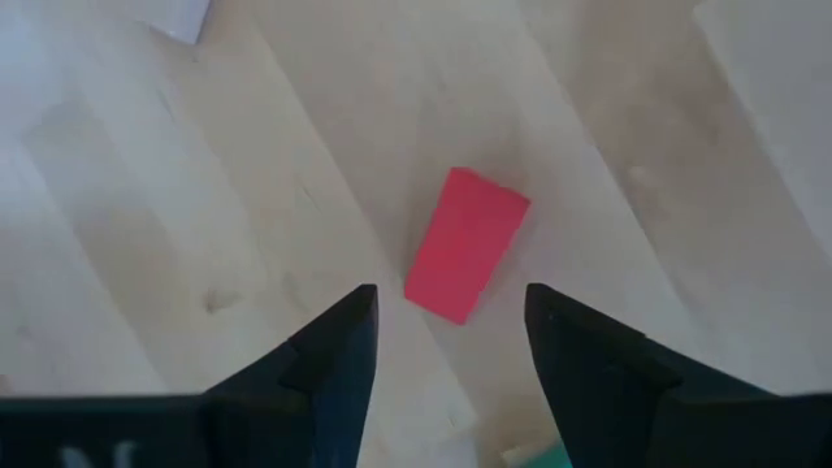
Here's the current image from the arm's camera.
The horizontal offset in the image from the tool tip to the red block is 11 millimetres right.
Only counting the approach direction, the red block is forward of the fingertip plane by 61 millimetres.
